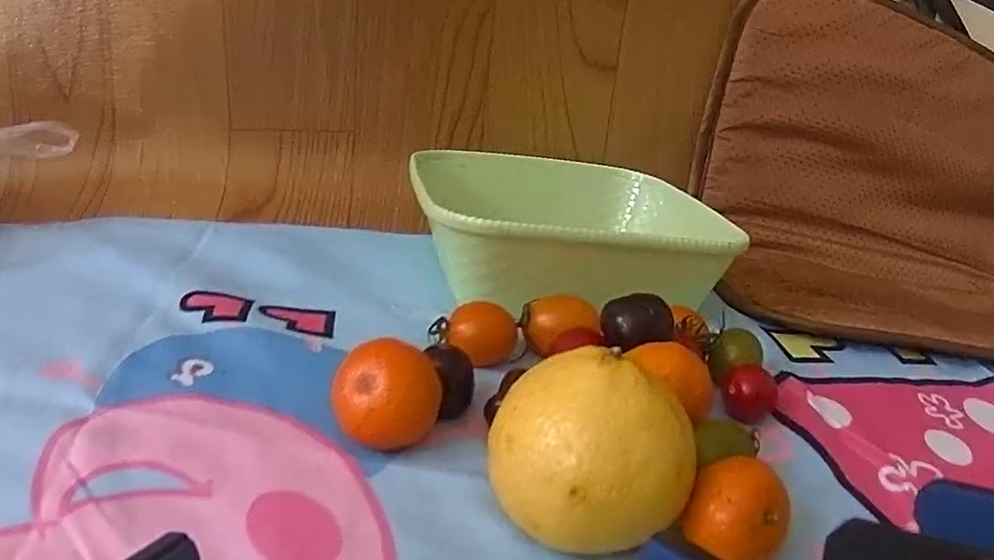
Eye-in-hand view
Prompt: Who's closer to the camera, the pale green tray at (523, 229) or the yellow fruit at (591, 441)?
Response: The yellow fruit.

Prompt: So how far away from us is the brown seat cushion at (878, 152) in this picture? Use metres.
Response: 0.436 m.

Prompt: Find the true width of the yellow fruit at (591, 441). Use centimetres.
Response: 6.2 cm.

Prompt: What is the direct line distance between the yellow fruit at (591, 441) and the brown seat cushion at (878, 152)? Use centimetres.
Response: 43.2 cm.

